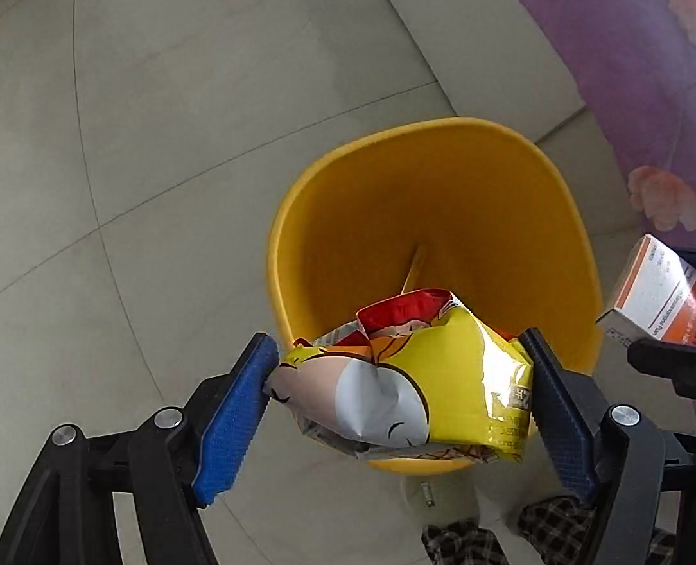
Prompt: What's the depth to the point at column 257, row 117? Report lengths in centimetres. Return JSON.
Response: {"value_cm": 60.8}

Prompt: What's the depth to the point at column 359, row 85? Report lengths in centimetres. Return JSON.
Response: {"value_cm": 61.8}

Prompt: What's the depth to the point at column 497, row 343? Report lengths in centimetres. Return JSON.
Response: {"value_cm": 9.5}

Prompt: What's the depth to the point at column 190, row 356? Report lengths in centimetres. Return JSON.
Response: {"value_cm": 59.1}

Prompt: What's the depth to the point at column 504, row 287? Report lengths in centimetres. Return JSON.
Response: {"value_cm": 37.1}

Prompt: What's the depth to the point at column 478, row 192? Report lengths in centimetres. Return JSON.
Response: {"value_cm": 32.7}

